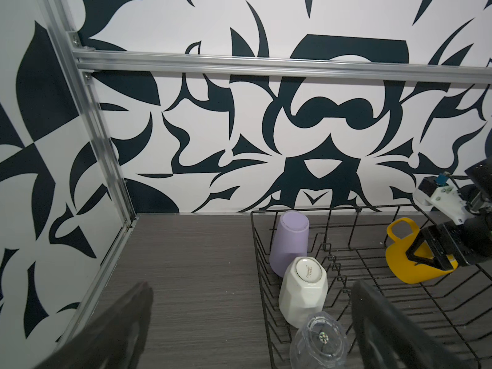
Suppose the yellow mug at [412, 272] gets carried past the lilac tumbler to its far side. Would it go left or right across the image?
left

In a copy of this image mirrored left-to-right, is the lilac tumbler to the right or left of the yellow mug at [412, 272]?
right

